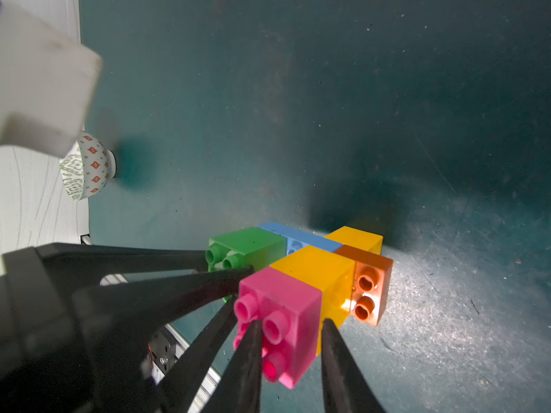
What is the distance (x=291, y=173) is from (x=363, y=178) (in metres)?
0.065

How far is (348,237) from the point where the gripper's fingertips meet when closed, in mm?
83

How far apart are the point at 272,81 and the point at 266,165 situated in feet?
0.236

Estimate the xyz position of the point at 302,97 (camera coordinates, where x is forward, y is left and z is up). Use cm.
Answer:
(19.8, -2.4, 8.8)

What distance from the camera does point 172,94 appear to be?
302mm

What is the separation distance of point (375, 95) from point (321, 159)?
0.194 ft

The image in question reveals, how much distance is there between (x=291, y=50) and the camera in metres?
0.199

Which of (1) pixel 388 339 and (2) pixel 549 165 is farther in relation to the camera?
(1) pixel 388 339

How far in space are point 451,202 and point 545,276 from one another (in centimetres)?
5.9

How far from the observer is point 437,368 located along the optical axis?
162 mm

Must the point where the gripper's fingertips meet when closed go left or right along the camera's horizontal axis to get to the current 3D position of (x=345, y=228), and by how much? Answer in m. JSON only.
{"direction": "right", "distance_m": 0.048}

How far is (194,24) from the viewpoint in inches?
10.45

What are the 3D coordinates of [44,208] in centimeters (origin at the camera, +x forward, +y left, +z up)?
(52.9, 50.2, -0.4)

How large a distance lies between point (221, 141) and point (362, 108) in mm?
155

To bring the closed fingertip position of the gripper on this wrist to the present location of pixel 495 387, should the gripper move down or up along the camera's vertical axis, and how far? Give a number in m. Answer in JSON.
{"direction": "down", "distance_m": 0.059}

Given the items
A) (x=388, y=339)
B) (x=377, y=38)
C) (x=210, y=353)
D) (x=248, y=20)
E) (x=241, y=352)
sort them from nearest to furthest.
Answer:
(x=241, y=352) < (x=210, y=353) < (x=377, y=38) < (x=388, y=339) < (x=248, y=20)

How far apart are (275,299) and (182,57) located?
0.302 meters

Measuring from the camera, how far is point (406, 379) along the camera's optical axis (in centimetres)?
17.5

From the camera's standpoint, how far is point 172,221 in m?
0.335

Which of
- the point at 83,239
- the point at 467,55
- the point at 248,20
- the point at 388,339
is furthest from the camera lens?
the point at 83,239

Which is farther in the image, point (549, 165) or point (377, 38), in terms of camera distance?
point (377, 38)

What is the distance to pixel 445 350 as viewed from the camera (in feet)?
0.517

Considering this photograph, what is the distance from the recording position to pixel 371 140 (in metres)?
0.169

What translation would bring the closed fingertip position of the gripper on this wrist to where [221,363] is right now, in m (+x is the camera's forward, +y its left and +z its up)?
(0.215, 0.075, -0.143)

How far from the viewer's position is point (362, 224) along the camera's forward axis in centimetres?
18.1

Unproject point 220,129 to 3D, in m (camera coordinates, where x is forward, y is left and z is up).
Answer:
(0.260, 0.060, 0.080)
